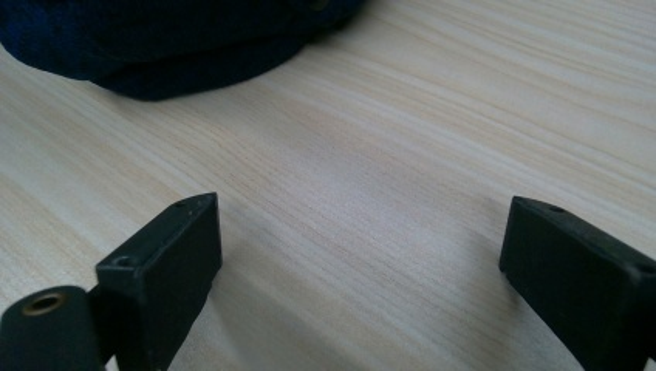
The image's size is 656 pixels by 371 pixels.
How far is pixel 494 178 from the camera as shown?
0.386 feet

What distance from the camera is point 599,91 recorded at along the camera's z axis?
0.445ft

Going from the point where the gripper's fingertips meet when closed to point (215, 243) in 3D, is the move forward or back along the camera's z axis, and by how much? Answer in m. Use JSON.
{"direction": "back", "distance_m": 0.028}

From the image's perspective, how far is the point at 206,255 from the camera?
0.08 m

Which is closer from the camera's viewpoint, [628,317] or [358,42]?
[628,317]

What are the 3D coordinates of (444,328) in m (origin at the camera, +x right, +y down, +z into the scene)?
(0.033, 0.041, 0.095)

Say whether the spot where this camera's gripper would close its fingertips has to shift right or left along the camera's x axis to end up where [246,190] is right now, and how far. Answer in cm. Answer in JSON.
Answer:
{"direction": "left", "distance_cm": 3.6}

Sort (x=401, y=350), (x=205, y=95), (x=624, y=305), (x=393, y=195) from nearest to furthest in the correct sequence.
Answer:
(x=624, y=305) < (x=401, y=350) < (x=393, y=195) < (x=205, y=95)

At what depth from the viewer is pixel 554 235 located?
0.230 ft

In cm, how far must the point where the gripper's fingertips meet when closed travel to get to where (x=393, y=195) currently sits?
1.4

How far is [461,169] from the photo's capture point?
0.391 feet

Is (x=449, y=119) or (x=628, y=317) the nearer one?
(x=628, y=317)

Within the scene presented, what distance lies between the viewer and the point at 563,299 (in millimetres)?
68

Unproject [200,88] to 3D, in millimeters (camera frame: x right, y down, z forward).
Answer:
(-52, -39, 137)

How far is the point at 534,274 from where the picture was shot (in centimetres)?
7.6

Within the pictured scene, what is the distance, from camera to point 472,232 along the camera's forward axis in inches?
4.27

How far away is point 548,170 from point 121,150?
0.15 metres

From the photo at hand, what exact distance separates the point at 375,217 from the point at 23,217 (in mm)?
115

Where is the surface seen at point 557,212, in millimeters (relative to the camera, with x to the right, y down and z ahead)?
(52, 6, 76)

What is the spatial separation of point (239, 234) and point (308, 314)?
34 millimetres

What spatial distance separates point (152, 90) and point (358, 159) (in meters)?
0.09

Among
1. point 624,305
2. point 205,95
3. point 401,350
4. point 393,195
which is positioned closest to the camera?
point 624,305

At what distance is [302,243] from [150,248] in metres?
0.05

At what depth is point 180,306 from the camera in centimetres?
6.6

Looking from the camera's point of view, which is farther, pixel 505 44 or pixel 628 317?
pixel 505 44

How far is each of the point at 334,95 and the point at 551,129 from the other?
0.276 feet

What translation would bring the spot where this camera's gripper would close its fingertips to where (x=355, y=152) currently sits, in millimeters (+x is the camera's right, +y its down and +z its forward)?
(1, -19, 10)
